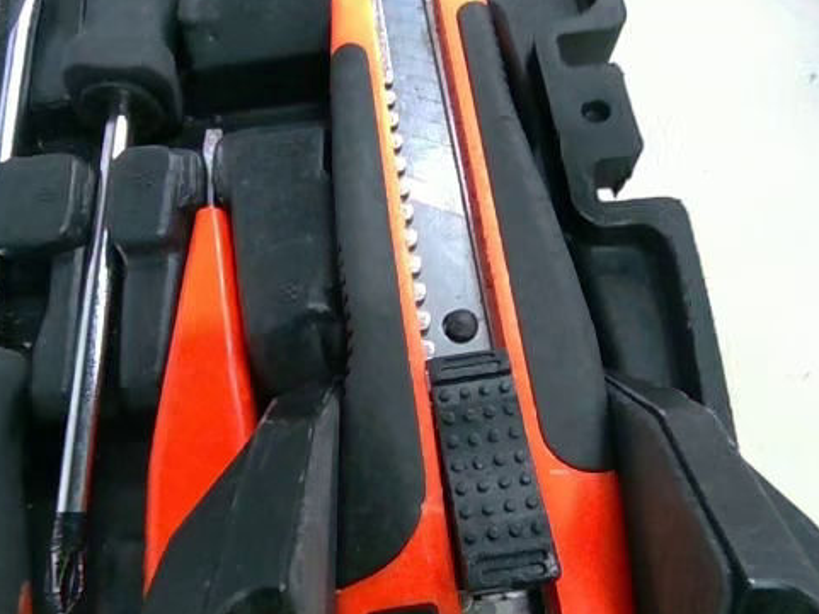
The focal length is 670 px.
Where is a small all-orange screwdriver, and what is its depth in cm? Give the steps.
Location: (206, 415)
Endpoints: (168, 357), (249, 371)
Size in the image = √((249 − 168)² + (371 − 357)²) = 82 px
Actual size ≈ 1.2 cm
Distance from the camera = focal length × actual size / size in the image = 670 × 1.2 / 82 = 9.8 cm
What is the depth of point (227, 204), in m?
0.111
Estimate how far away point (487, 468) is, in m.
0.090
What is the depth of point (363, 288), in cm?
10.2
